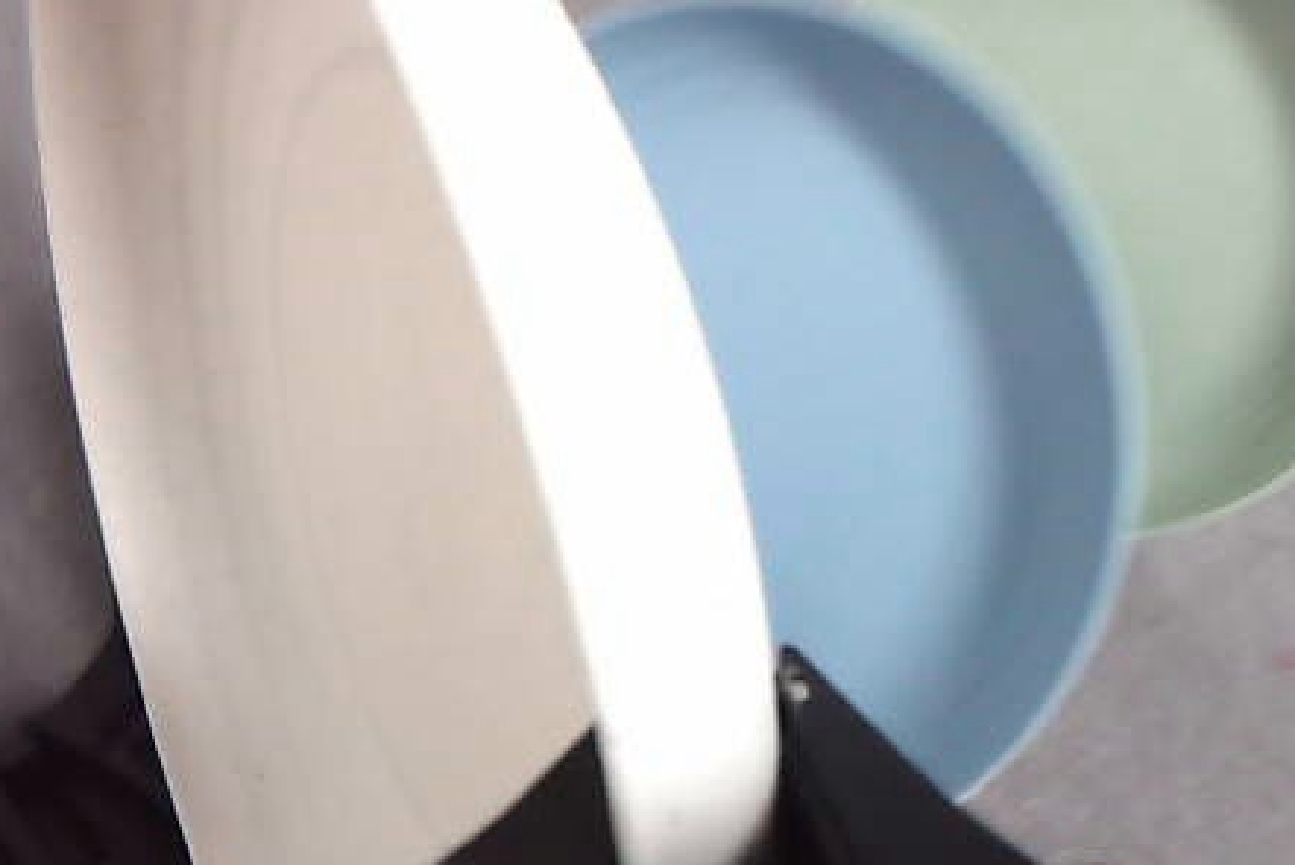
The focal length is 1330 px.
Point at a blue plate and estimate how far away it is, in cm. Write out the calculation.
Position in the image: (915, 394)
Opposite edges: (792, 0), (1022, 736)
Apparent size = √((1022 − 792)² + (736 − 0)²) = 771 px
True size ≈ 16.2 cm
Depth = focal length × true size / apparent size = 1330 × 16.2 / 771 = 27.9 cm
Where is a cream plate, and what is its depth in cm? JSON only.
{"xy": [361, 426], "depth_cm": 18.9}
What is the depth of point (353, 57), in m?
0.153
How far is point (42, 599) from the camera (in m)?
0.339
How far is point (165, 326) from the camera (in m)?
0.233
